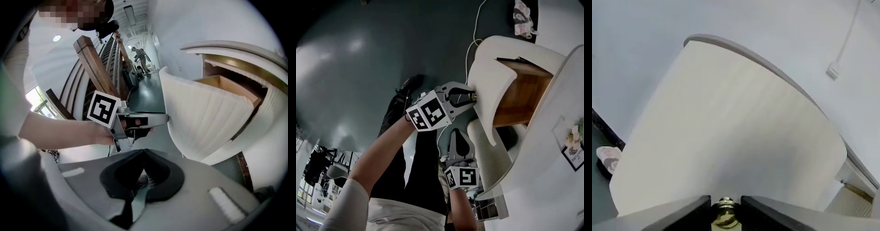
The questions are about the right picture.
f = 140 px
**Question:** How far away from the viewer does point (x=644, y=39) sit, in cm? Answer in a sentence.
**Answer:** The distance between the lens and point (x=644, y=39) is 88.5 cm.

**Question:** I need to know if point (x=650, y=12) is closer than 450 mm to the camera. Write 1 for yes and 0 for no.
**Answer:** 0

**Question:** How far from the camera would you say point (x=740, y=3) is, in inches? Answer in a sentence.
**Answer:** The estimated depth of point (x=740, y=3) from the camera is 35.9 in.

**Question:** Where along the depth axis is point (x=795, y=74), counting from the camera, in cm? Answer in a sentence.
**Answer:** Looking through the camera, point (x=795, y=74) is about 86.1 cm away.

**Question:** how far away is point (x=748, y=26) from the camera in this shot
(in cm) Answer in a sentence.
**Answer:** Measured from the camera, point (x=748, y=26) is 89.1 cm away.

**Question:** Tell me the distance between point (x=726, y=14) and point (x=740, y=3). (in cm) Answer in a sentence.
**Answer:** distance from point (x=726, y=14) to point (x=740, y=3) is roughly 15.9 cm

